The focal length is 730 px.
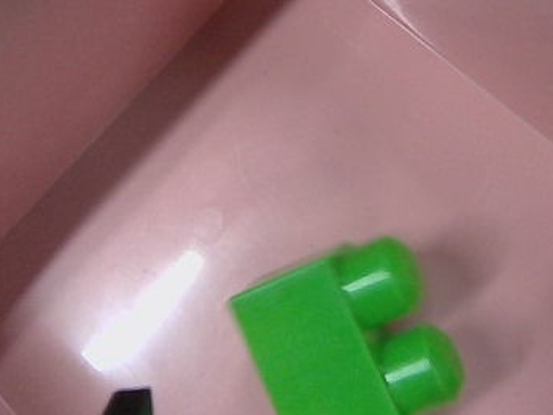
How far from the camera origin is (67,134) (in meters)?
0.31

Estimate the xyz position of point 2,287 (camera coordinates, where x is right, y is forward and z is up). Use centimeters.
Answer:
(-11.9, 33.2, -3.4)

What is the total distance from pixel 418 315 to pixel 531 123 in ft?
0.29

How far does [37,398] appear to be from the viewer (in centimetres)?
32.6

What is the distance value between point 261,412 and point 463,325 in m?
0.09

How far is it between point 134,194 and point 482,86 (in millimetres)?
154

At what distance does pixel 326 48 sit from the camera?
30.8cm

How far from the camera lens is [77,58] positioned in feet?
0.90

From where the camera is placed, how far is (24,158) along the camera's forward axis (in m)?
0.30

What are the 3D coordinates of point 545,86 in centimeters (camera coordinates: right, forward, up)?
(9.2, 24.3, 4.1)

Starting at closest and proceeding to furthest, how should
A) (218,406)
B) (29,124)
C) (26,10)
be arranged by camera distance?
(26,10), (29,124), (218,406)

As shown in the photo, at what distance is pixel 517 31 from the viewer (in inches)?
8.73

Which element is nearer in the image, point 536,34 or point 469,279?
point 536,34

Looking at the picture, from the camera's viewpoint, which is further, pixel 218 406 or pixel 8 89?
pixel 218 406

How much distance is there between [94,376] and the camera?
1.056 ft

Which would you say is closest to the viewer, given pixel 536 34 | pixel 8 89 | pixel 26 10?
pixel 536 34

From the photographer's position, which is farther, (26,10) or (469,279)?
(469,279)

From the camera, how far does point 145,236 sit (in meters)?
0.32

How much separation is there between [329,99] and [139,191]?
91 millimetres

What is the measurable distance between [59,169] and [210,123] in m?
0.07

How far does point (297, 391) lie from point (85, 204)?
13.4cm

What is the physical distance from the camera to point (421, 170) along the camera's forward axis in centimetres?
29.8

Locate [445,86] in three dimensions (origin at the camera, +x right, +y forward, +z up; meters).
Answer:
(0.070, 0.296, 0.050)
